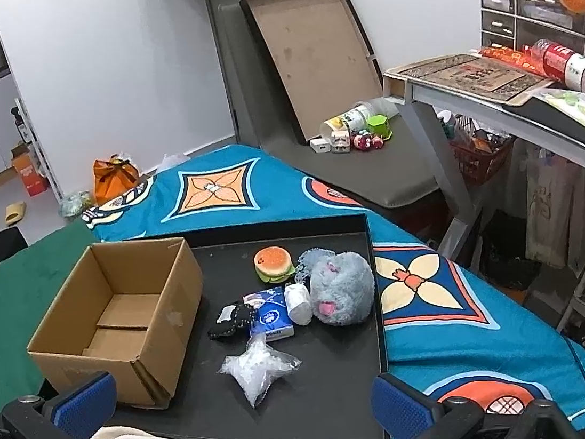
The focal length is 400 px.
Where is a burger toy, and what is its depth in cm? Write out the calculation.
Pixel: (274, 264)
Opposite edges: (255, 271), (291, 259)
Apparent size = √((291 - 255)² + (271 - 259)²) = 38 px
Physical size ≈ 5.0 cm
Depth = focal length · physical size / apparent size = 400 · 5.0 / 38 = 52.6 cm
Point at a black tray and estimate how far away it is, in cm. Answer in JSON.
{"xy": [338, 423], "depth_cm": 37.6}
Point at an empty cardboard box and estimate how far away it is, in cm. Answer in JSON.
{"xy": [119, 322], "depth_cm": 53.6}
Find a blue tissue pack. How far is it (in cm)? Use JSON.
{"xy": [272, 320], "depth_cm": 46.5}
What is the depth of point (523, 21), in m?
0.45
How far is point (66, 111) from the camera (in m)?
1.45
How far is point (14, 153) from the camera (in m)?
1.95
